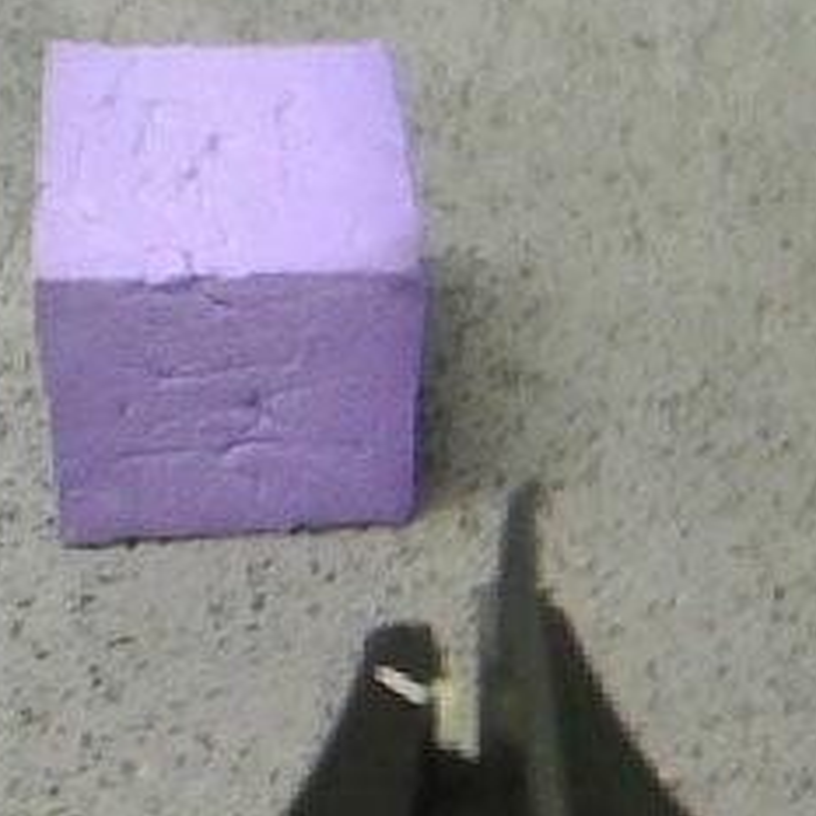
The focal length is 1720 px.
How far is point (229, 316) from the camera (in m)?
0.259
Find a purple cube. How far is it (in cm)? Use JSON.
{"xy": [229, 292], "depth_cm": 25.6}
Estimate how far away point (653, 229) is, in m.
0.358
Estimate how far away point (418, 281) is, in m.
0.259
